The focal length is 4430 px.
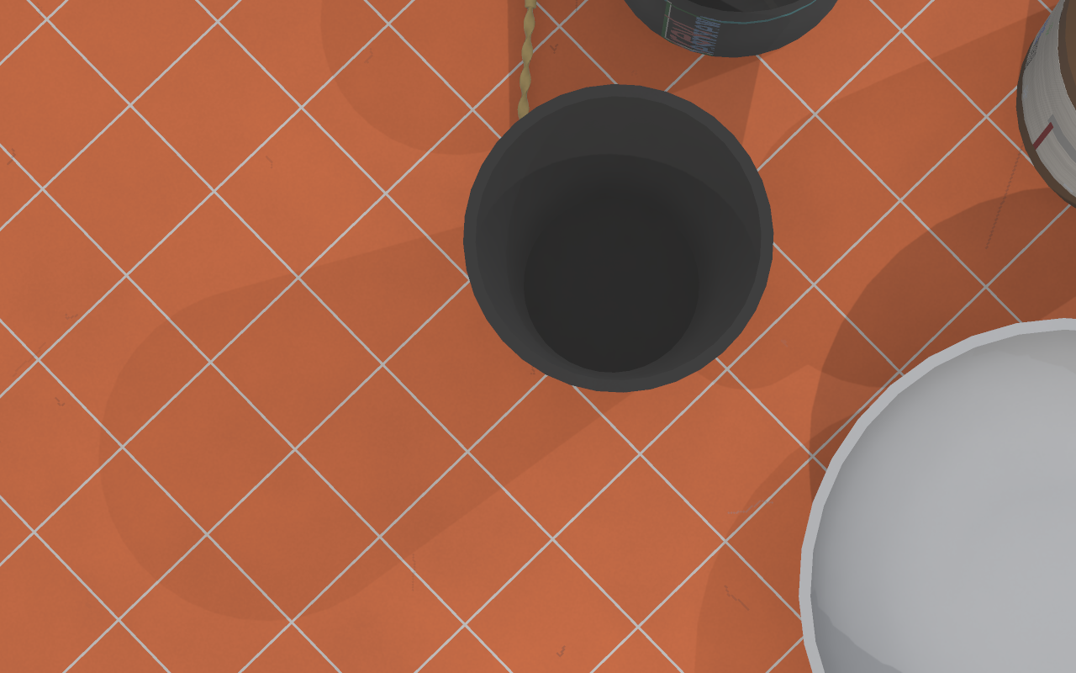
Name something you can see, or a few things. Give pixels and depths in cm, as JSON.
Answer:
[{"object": "cup", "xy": [618, 238], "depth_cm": 117.5}]

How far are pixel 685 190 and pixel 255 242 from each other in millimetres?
121

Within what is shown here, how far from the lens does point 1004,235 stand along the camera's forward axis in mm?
1179

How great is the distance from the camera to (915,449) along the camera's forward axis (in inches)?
45.68

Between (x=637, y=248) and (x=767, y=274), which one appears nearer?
(x=767, y=274)

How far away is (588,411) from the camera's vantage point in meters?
1.175

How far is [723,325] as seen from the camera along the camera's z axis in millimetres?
1088

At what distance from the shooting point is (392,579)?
1171 mm

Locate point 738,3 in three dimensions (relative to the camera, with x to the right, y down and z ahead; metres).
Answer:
(0.050, -0.083, 1.106)

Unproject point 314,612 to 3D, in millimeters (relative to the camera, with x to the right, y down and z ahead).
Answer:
(-59, 73, 1170)

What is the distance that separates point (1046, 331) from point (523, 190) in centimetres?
14.1

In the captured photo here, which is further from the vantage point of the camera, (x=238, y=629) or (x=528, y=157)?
(x=238, y=629)

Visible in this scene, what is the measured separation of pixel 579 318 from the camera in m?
1.173

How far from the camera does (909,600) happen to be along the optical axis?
3.824ft

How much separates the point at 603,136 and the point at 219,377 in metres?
0.134

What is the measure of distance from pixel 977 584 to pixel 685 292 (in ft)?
0.357

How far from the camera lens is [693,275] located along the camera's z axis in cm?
117.4
